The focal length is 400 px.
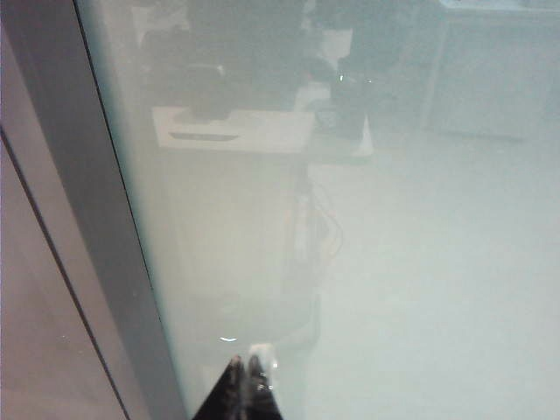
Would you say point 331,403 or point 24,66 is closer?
point 24,66

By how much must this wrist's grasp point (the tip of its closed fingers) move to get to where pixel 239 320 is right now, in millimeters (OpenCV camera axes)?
(-37, 76, 306)

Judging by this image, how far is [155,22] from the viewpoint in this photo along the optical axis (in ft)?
0.817

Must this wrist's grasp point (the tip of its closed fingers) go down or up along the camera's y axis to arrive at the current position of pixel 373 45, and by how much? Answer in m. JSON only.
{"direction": "up", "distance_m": 0.133}

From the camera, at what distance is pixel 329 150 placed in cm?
27.9

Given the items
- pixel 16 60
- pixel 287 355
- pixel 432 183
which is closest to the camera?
pixel 16 60

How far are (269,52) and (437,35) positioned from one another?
0.323ft

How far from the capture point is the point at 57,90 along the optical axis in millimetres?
237

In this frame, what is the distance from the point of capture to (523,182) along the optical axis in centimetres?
26.9

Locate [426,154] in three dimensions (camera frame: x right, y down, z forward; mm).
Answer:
(95, -37, 268)

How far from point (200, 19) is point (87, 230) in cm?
16.2

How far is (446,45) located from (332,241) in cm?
16.3

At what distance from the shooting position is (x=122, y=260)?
33.5 centimetres

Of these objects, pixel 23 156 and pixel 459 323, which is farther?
pixel 459 323

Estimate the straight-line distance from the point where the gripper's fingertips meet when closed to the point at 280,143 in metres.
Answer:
0.204

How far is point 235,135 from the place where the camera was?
0.285 m

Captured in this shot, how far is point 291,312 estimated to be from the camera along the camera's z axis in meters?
0.381

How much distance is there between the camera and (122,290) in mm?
337

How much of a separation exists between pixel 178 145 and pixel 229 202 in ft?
0.194

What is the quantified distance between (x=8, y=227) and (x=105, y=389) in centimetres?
20.1

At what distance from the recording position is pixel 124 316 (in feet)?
1.135

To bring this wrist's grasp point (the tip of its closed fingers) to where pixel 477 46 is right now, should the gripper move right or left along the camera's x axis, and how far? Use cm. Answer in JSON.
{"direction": "right", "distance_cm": 11.8}

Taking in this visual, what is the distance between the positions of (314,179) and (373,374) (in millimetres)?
238

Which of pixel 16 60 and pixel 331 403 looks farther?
pixel 331 403

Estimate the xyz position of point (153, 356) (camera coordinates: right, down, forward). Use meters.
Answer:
(-0.135, 0.152, 0.411)

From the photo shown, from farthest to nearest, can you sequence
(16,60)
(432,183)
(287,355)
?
(287,355) → (432,183) → (16,60)

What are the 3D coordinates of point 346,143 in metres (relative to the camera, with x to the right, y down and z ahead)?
(0.043, -0.045, 0.273)
